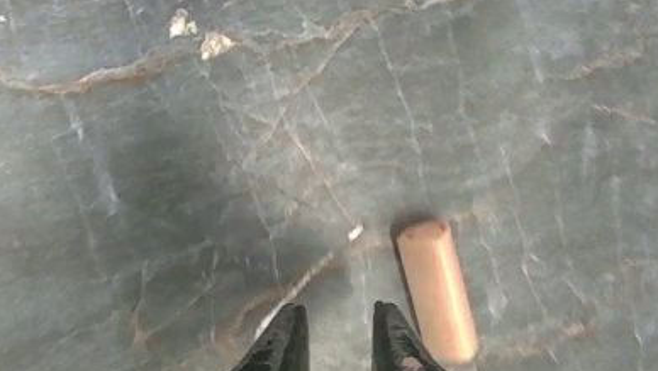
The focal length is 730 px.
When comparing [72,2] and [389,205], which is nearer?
[72,2]

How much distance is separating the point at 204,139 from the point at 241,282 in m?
0.031

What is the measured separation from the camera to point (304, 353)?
12.5 cm

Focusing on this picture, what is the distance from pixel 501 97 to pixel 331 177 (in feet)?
0.140

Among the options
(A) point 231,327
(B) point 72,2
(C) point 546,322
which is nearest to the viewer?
(B) point 72,2

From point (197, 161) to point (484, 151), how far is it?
0.064 metres

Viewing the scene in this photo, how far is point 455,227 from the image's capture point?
6.60 inches

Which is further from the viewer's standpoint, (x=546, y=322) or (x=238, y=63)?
(x=546, y=322)

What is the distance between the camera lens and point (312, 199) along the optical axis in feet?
0.513

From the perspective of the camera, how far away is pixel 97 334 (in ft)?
0.488

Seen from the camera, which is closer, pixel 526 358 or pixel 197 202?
pixel 197 202

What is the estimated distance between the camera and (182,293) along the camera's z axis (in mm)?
152

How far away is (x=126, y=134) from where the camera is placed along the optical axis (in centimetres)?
14.3

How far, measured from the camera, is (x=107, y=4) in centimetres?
13.8

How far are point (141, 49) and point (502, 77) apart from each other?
7.7 cm

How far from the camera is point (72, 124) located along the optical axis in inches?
5.52

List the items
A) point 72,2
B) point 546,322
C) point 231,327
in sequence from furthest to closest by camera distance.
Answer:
1. point 546,322
2. point 231,327
3. point 72,2

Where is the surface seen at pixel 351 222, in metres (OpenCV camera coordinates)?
(0.005, 0.008, 0.160)

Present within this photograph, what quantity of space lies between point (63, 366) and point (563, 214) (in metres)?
0.118

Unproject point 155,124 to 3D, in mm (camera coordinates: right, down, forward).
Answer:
(-34, -12, 145)

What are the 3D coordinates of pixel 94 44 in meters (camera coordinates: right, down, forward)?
(-0.043, -0.026, 0.139)

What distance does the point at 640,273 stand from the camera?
0.185m

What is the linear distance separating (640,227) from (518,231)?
0.035 m
